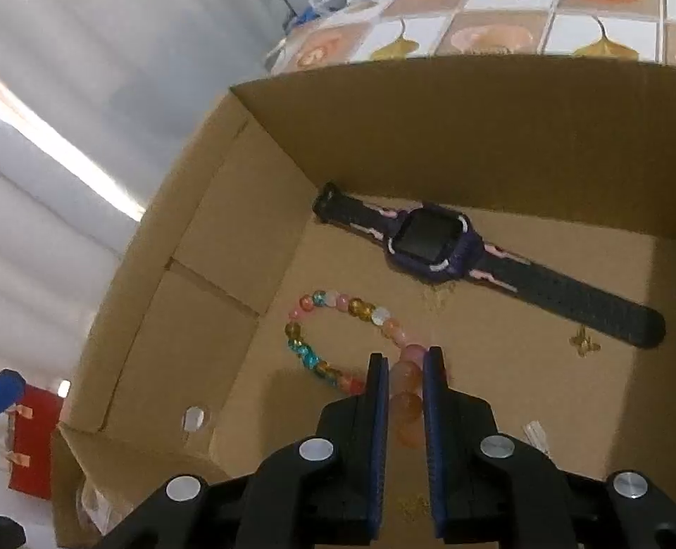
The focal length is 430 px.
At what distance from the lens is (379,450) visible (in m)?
0.08

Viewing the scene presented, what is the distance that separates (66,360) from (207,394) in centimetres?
132.8

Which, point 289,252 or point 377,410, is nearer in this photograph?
point 377,410

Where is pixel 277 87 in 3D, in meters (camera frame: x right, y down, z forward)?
(-0.036, -0.100, 0.219)

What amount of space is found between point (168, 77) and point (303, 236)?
4.017ft

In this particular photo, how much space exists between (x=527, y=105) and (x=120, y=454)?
0.26m

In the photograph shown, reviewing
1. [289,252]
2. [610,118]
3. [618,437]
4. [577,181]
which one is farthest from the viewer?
[289,252]

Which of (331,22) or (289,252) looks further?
(331,22)

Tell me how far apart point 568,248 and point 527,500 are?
0.18 metres

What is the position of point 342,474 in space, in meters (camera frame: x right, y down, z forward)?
(0.000, 0.038, 0.077)

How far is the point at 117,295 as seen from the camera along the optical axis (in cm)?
20.9

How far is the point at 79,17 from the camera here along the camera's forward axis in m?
0.94

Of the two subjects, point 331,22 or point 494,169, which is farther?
point 331,22

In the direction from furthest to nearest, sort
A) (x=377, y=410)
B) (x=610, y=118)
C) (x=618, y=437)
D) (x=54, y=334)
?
(x=54, y=334), (x=618, y=437), (x=610, y=118), (x=377, y=410)

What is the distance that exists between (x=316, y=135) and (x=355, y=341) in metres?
0.12

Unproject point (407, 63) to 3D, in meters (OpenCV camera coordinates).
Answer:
(0.027, -0.088, 0.165)

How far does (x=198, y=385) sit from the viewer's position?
0.26 m

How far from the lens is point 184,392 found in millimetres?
252

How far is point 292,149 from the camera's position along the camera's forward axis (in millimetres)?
276

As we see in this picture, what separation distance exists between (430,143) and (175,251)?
0.491 ft

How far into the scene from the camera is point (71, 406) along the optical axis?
0.19 m

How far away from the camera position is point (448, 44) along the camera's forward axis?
330 millimetres

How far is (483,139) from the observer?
184mm
